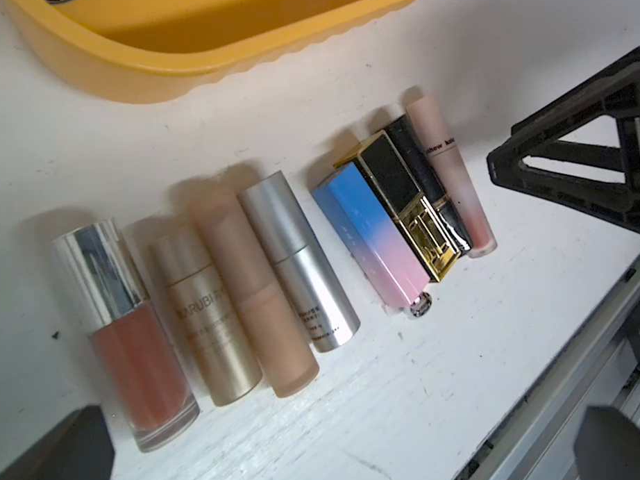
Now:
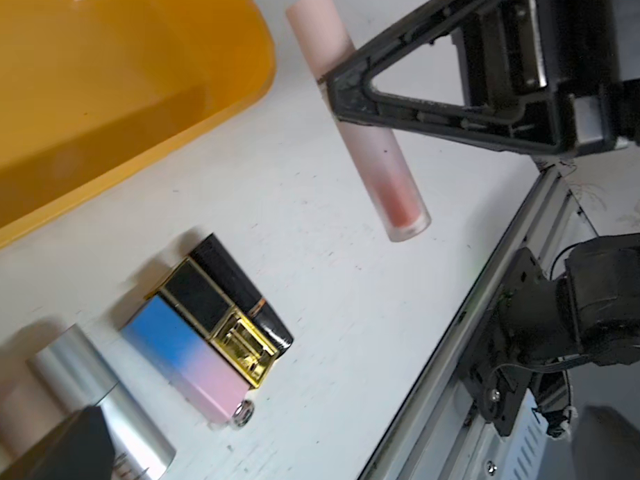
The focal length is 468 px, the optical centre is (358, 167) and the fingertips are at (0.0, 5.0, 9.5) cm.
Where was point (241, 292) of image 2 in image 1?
[427, 182]
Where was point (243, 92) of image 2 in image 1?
out of view
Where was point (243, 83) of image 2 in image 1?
out of view
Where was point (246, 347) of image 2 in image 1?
[430, 238]
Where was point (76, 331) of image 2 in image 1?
[279, 178]
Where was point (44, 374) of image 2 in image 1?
[252, 211]
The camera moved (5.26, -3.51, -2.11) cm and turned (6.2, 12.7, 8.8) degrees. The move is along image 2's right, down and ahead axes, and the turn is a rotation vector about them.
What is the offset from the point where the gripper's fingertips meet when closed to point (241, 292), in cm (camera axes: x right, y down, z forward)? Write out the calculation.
Same point in image 1: (427, 182)
Lens distortion: small
Corrected for the turn = (427, 182) rotated by (-6.2, -12.7, -8.8) degrees = (329, 230)
Parallax in x = 329 − 241 = 88 px
Pixels from centre = 329 − 358 = -29 px
Depth = (focal length × move right − pixels from centre × move ahead) / parallax = (468 × 5.26 − (-29) × (-2.11)) / 88 = (2461.68 − 61.19) / 88 = 2400.49 / 88 = 27.3 cm
Right of the camera ≈ -6.8 cm
Down from the camera ≈ 6.8 cm
Offset = (right, down, depth) − fingertips = (-6.8, 6.8, 27.3) − (0.0, 5.0, 9.5) = (-6.8, 1.8, 17.8) cm
Is that point where the fingertips would close? no
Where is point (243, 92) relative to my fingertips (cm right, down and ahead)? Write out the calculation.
Same point in image 1: out of view, so can't triangulate
Depth ≈ 30.0 cm
Right of the camera ≈ -7.4 cm
Down from the camera ≈ -4.5 cm
Offset = (right, down, depth) − fingertips = (-7.4, -4.5, 30.0) − (0.0, 5.0, 9.5) = (-7.4, -9.5, 20.5) cm
Is that point where the fingertips would close? no
